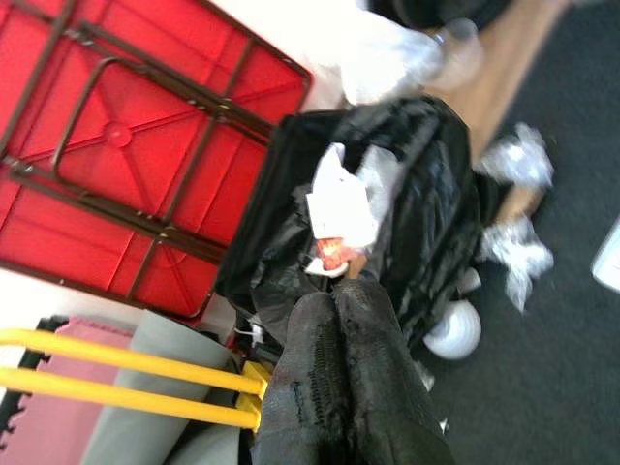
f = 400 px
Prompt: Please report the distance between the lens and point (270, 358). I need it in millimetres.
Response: 1132 millimetres

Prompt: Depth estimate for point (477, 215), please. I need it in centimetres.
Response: 67.8 centimetres

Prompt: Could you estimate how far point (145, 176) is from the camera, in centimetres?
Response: 106.9 centimetres

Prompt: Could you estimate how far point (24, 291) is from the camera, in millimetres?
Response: 1055 millimetres

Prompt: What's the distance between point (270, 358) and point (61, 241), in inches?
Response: 25.3 inches

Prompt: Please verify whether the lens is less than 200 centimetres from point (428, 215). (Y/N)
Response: Y

